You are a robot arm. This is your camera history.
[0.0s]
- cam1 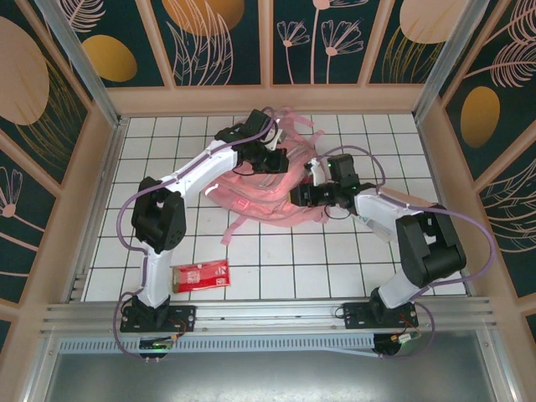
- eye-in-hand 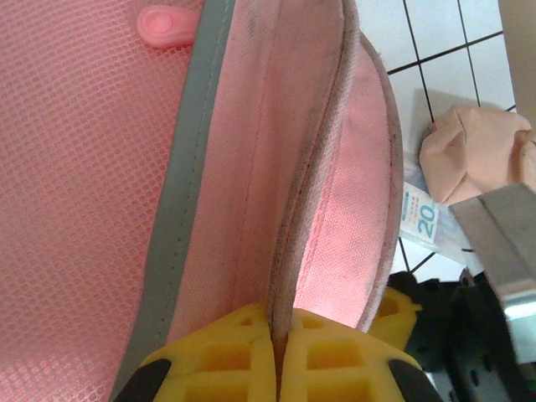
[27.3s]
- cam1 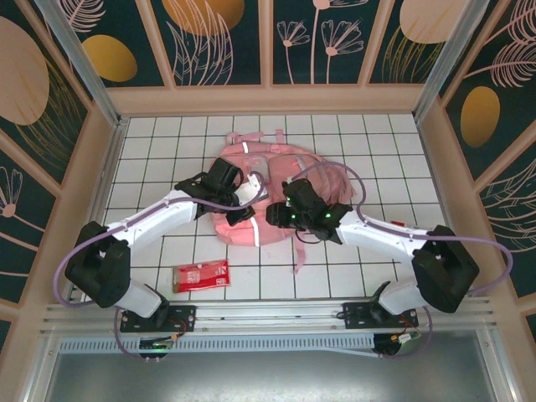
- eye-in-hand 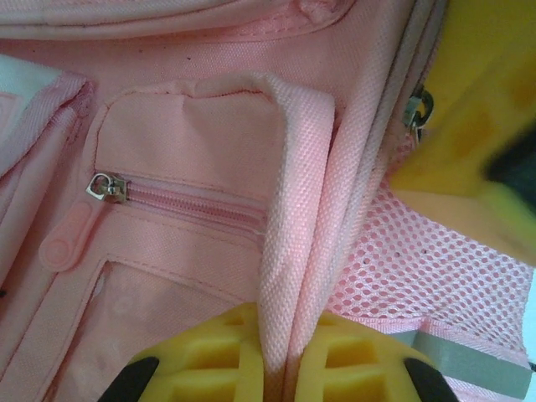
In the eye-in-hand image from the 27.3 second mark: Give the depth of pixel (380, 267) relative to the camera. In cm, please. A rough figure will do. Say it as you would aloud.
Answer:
ten centimetres
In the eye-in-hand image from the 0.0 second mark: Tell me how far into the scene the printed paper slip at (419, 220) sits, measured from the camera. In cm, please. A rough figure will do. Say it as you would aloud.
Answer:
thirty-five centimetres
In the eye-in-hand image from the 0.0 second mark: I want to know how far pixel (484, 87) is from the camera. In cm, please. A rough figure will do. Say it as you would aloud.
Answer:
forty-one centimetres
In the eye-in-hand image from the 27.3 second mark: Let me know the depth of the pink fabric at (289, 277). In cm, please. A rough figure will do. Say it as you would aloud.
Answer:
seven centimetres
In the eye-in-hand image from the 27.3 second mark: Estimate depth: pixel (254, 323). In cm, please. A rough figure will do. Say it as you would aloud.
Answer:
eight centimetres
